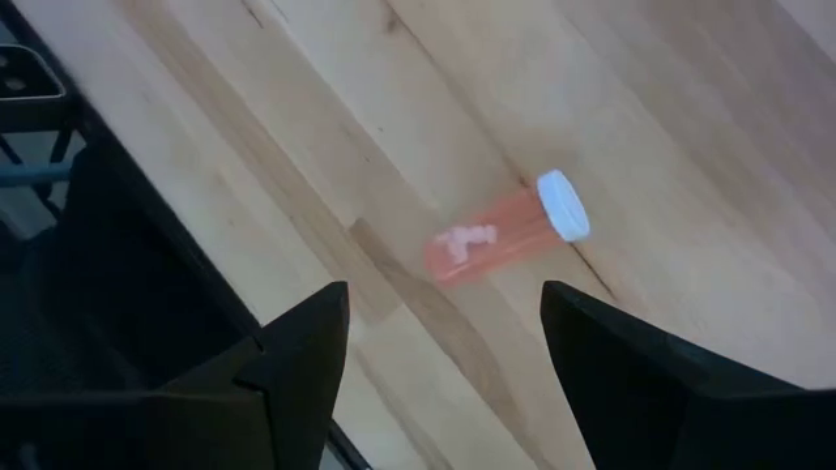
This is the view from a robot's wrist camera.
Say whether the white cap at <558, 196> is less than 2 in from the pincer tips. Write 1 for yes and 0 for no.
0
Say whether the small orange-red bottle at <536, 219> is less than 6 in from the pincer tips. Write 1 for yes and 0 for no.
1
